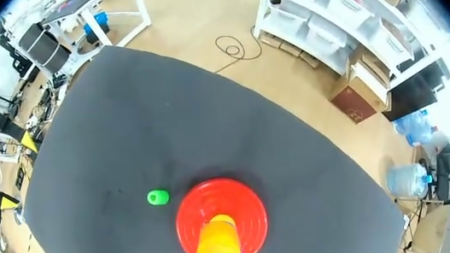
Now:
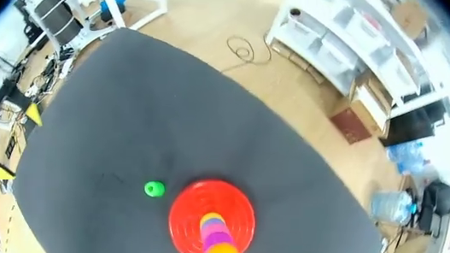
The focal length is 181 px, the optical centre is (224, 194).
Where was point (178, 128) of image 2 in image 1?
[173, 133]
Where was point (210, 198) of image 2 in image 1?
[216, 198]
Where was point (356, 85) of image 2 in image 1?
[351, 63]
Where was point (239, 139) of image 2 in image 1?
[237, 134]
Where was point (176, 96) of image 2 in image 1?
[167, 101]
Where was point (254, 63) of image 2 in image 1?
[245, 59]
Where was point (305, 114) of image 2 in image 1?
[305, 100]
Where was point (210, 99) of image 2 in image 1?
[201, 99]
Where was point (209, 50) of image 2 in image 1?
[198, 53]
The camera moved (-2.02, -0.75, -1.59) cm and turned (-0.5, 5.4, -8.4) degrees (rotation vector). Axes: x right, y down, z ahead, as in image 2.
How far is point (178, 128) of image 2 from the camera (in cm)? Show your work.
Match in image 1: (173, 133)
Lens distortion: too large to triangulate
Estimated depth ~ 35.8 cm
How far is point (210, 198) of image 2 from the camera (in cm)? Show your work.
Match in image 1: (216, 198)
Lens distortion: small
Without the rotation = (216, 198) rotated by (0.5, -5.4, 8.4) degrees = (198, 194)
Disparity in x = 198 - 210 = -12 px
Pixels from centre = 198 - 224 = -26 px
Depth = (focal length * move right - pixels from centre * move ahead) / disparity = (181 * (-2.02) - (-26) * (-1.59)) / (-12) = (-365.62 - 41.34) / (-12) = -406.96 / (-12) = 33.9 cm
